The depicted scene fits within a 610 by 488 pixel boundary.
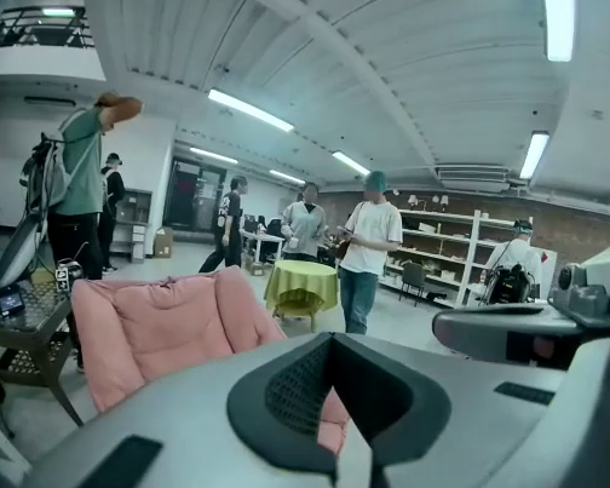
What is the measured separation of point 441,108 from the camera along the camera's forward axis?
1559 millimetres

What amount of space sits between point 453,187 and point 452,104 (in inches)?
89.65

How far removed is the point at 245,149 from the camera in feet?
14.631

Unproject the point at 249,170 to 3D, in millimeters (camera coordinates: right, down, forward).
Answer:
(-1589, -2073, 4959)

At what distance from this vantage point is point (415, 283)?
2.916m

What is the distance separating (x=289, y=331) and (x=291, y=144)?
369.4 centimetres

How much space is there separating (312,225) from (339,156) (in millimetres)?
1800

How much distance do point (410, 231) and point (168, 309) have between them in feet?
12.939

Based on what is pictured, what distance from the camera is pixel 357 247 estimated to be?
1.360m

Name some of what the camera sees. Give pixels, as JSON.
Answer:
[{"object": "brown brick wall", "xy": [587, 229]}]

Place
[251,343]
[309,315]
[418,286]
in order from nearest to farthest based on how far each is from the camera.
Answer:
1. [251,343]
2. [309,315]
3. [418,286]

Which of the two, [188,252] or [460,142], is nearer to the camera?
[460,142]

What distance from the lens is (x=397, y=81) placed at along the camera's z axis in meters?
1.445

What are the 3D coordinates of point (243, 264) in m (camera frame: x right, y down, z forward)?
(-1.328, 0.443, 3.928)

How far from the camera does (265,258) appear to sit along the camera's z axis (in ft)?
13.550

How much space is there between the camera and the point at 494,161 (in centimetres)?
201.8

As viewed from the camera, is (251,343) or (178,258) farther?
(178,258)

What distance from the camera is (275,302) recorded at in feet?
5.200
